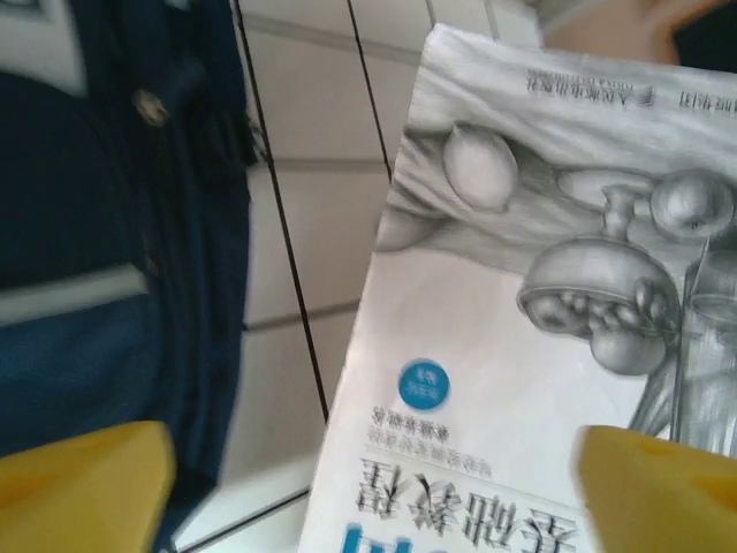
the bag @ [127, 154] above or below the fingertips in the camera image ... above
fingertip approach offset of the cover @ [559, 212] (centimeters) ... 8.2
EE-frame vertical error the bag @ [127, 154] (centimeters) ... up by 3.3
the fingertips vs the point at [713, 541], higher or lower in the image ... higher
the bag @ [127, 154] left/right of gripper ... left
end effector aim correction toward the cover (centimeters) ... right by 6.4, up by 2.3
